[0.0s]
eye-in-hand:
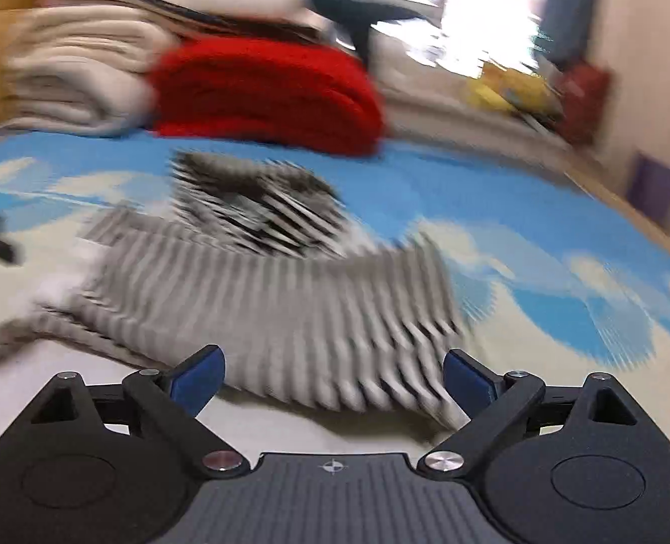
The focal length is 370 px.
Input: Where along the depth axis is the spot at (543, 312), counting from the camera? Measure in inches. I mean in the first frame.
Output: 16.3 inches
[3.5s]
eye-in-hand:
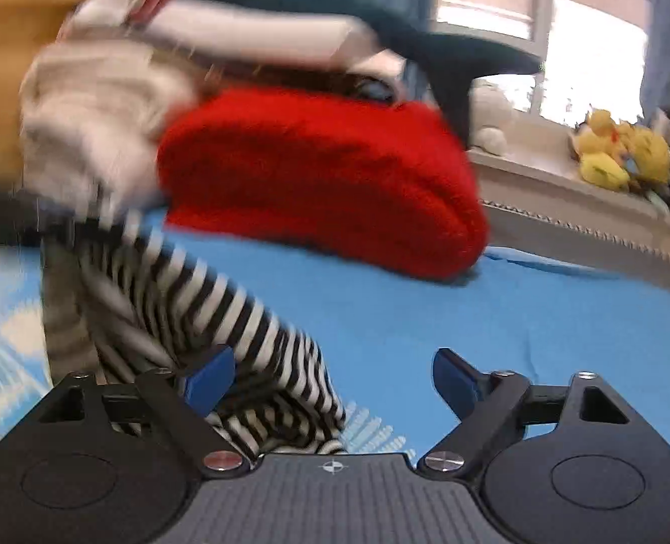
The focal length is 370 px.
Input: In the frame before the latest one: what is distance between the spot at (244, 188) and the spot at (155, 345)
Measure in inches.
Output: 10.8 inches
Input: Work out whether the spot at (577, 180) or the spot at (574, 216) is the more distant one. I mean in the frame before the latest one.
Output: The spot at (577, 180)
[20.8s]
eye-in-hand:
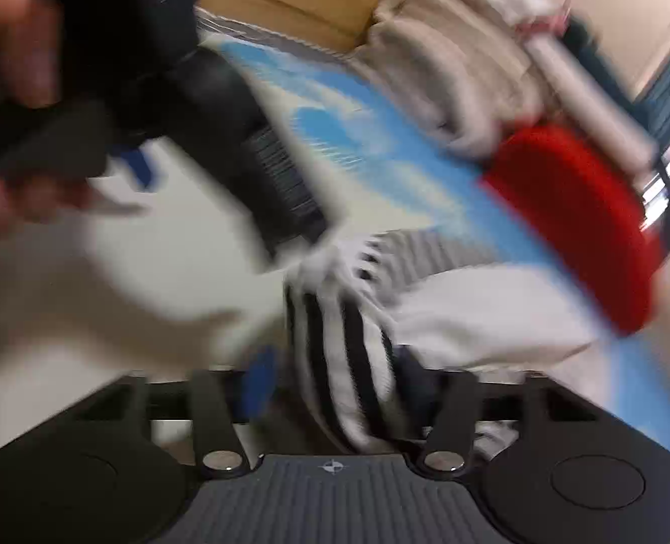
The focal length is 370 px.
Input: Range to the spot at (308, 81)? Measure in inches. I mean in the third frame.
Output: 26.3 inches
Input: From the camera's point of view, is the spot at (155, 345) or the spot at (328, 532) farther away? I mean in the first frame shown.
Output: The spot at (155, 345)
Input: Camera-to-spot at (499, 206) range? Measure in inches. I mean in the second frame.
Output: 35.8 inches
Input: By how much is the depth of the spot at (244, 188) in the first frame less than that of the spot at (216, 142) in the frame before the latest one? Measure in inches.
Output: 3.6 inches
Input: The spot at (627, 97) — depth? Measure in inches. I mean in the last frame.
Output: 28.4 inches
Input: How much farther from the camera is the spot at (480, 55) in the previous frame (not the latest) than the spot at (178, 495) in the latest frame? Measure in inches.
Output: 20.5 inches
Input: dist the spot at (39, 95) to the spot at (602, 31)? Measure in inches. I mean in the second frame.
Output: 93.2 inches
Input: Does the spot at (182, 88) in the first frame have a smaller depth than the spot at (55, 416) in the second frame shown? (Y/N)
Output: N
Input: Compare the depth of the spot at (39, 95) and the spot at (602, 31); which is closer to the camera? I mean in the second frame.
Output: The spot at (39, 95)
